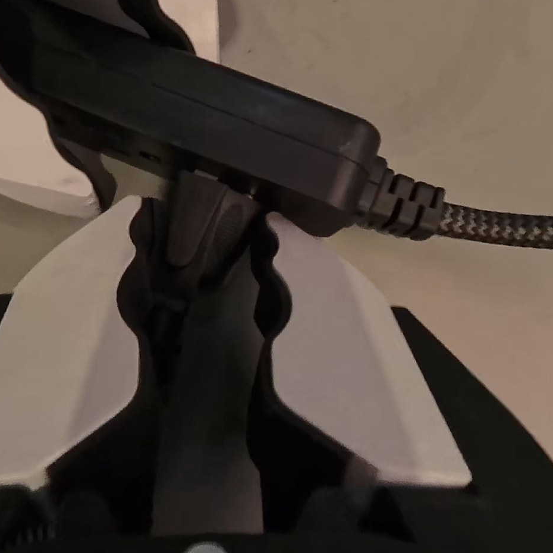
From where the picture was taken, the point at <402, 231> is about 13cm away.
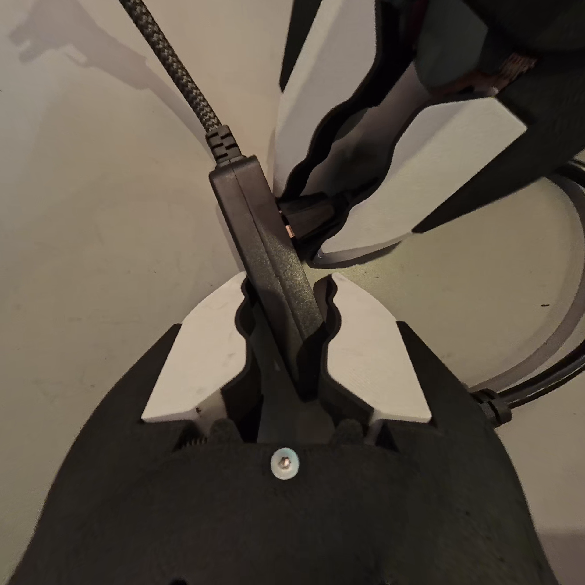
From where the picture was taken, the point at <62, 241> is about 15cm away.
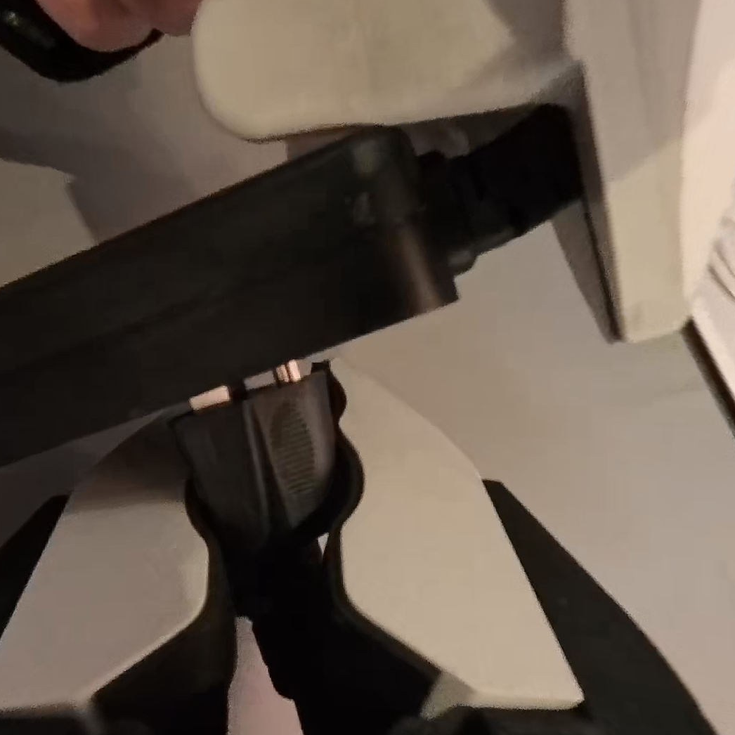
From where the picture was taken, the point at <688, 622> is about 24cm away.
